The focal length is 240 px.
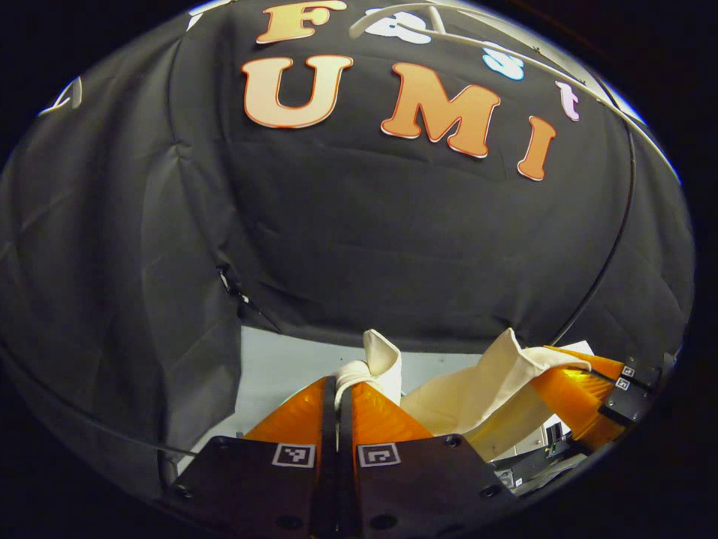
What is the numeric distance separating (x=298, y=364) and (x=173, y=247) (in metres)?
0.764

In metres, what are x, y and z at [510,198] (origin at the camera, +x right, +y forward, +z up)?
(0.566, 0.718, 0.296)

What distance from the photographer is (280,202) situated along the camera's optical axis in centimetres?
67.9

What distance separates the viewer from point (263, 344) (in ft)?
3.298

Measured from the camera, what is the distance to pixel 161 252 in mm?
534

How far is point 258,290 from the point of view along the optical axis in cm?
88.6

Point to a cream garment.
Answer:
(479,393)

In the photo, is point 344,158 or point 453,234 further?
point 453,234

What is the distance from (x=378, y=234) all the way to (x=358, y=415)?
711 mm

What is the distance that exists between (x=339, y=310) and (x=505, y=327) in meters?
0.984

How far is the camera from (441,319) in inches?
42.33

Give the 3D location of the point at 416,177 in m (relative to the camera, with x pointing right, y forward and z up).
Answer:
(0.176, 0.654, 0.312)

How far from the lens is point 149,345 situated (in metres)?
0.462

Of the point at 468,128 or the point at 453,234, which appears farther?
the point at 453,234

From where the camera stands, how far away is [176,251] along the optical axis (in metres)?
0.589

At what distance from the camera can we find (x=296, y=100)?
0.483 m

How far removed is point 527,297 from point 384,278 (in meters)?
0.876

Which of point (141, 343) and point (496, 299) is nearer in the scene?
point (141, 343)

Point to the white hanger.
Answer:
(435, 20)
